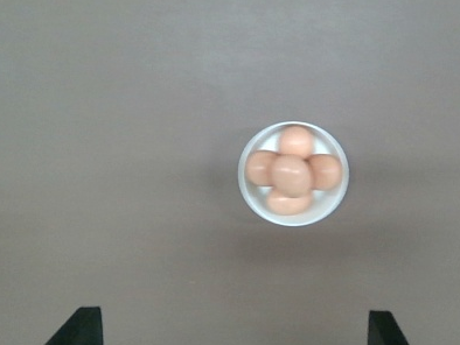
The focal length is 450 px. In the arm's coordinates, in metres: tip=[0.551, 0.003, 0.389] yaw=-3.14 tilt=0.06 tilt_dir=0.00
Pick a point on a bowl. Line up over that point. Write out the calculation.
Bowl: at (327, 201)
Spot straight below the gripper: (276, 174)
Offset right in the picture ≈ 0.057 m
Offset up in the picture ≈ -0.033 m
Picture right, in the arm's axes = (cos(yaw), sin(yaw)) = (cos(-3.14), sin(-3.14)) = (-1.000, -0.002)
Picture up, in the arm's axes = (-sin(yaw), cos(yaw)) = (0.002, -1.000)
Move = offset right × picture right + offset up × picture up = 0.057 × (-1.000, -0.002) + (-0.033) × (0.002, -1.000) = (-0.057, 0.033) m
Target = tip + move = (0.551, 0.003) + (-0.057, 0.033) = (0.494, 0.036) m
Distance to move = √((-0.057)² + 0.033²) = 0.066 m
Already lined up (within 0.02 m)? 0.066 ≥ 0.02, so no
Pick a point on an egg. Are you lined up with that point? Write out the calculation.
Egg: at (295, 141)
Spot straight below the gripper: (276, 174)
Offset right in the picture ≈ 0.021 m
Offset up in the picture ≈ 0.036 m
Picture right, in the arm's axes = (cos(yaw), sin(yaw)) = (cos(-3.14), sin(-3.14)) = (-1.000, -0.002)
Picture up, in the arm's axes = (-sin(yaw), cos(yaw)) = (0.002, -1.000)
Move = offset right × picture right + offset up × picture up = 0.021 × (-1.000, -0.002) + 0.036 × (0.002, -1.000) = (-0.021, -0.036) m
Target = tip + move = (0.551, 0.003) + (-0.021, -0.036) = (0.530, -0.033) m
Distance to move = √((-0.021)² + (-0.036)²) = 0.042 m
Lined up (within 0.02 m)? 0.042 ≥ 0.02, so no
